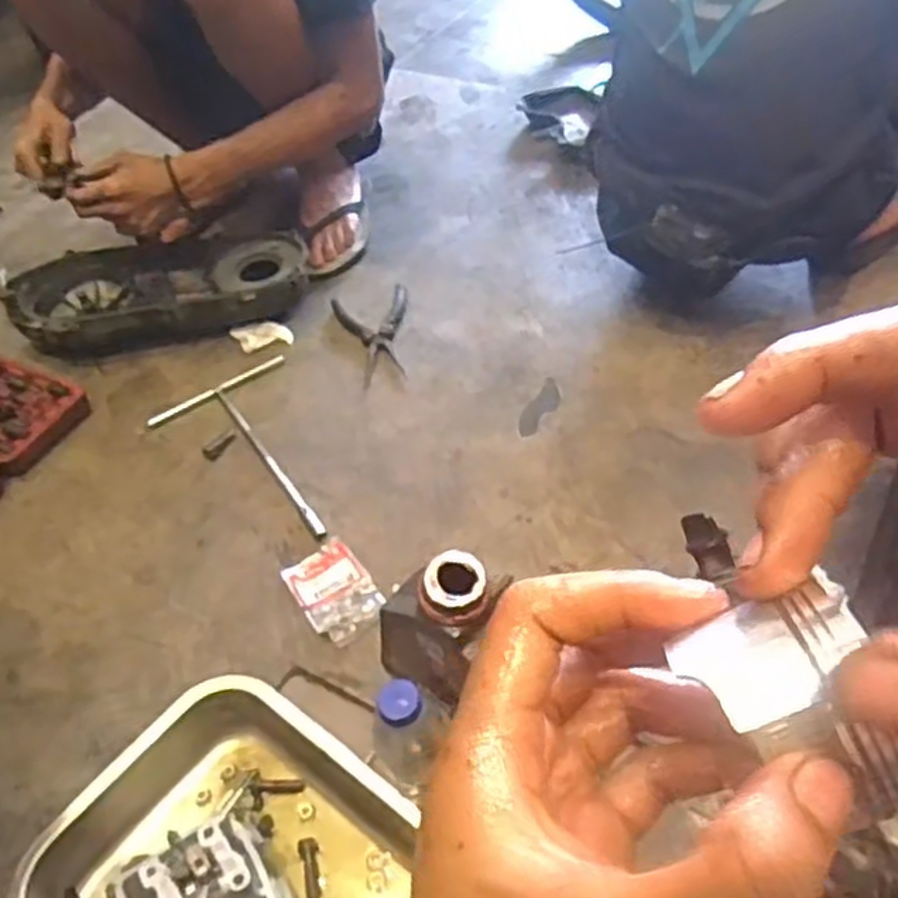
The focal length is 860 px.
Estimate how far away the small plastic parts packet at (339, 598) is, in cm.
90.7
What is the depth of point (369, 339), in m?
1.183
